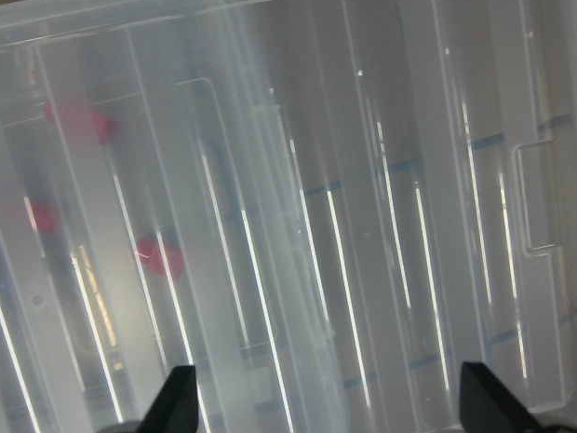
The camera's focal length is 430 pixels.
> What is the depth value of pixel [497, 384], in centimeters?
12.8 cm
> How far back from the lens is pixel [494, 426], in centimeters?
11.9 cm
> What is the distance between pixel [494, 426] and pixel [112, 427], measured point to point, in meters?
0.307 m
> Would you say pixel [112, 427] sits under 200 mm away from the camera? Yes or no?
No
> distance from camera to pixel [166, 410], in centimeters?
11.7 cm
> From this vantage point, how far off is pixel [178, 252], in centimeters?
31.9 cm
